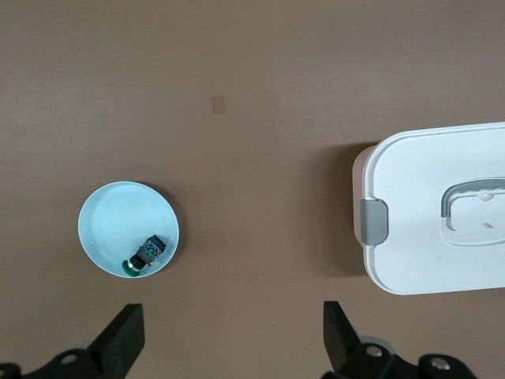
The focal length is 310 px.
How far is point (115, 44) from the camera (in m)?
0.523
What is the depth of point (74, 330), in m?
0.617
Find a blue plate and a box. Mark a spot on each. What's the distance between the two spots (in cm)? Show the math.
Blue plate: at (106, 229), depth ≈ 57.8 cm
Box: at (418, 214), depth ≈ 42.4 cm
Difference in the image plane ≈ 51.1 cm
Depth difference = 57.8 - 42.4 = 15.4 cm
Total distance = sqrt(difference in the image plane^2 + depth difference^2) = sqrt(51.1^2 + 15.4^2) = 53.4 cm
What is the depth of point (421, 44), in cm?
52.7
